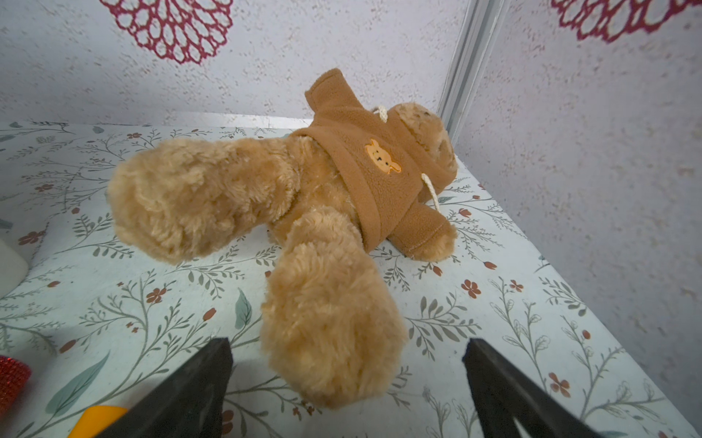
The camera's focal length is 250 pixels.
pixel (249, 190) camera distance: 14.9 centimeters
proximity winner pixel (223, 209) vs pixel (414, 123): Pixel (223, 209)
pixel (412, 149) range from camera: 23.5 centimeters
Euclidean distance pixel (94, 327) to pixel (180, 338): 6.1 centimeters
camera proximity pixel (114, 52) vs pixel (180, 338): Pixel (180, 338)
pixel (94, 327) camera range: 17.3 centimeters
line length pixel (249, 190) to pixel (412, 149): 15.5 centimeters
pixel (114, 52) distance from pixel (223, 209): 42.7 centimeters
